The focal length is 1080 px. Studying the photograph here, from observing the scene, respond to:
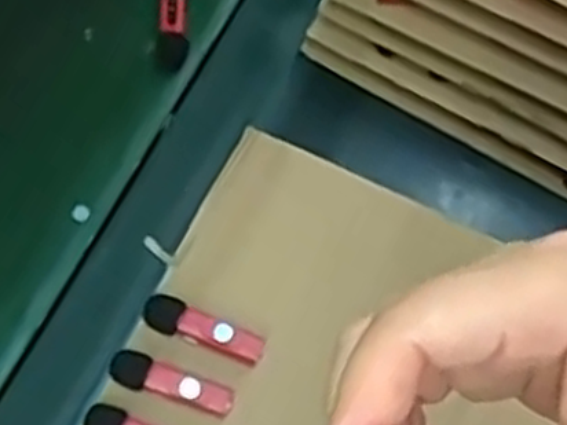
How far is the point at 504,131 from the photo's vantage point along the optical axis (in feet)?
2.222

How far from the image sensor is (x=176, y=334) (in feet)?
1.857

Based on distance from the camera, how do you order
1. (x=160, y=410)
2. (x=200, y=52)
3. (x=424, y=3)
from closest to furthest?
(x=160, y=410) → (x=424, y=3) → (x=200, y=52)

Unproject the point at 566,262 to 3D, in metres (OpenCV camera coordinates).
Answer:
(0.062, 0.011, 0.235)

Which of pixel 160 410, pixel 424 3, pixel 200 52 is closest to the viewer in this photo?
pixel 160 410

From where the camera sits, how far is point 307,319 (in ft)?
1.901

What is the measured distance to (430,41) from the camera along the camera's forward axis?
2.157ft

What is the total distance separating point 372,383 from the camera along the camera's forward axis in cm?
23.4

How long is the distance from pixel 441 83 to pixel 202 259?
199mm

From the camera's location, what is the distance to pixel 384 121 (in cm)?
71.0

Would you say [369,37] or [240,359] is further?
[369,37]

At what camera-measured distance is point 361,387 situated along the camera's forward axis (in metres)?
0.234

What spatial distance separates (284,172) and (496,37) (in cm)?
14.8

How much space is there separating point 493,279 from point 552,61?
417mm

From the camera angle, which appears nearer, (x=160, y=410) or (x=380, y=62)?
(x=160, y=410)

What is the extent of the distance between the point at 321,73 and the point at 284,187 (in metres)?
0.139

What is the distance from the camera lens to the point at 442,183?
27.39 inches

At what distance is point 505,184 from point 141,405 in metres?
0.286

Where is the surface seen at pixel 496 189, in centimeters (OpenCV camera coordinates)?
(13.7, -1.5, 69.5)

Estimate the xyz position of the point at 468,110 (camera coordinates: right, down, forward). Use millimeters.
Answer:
(116, -63, 680)

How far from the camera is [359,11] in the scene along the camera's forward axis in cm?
66.5

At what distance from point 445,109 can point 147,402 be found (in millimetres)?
274

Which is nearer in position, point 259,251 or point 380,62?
point 259,251
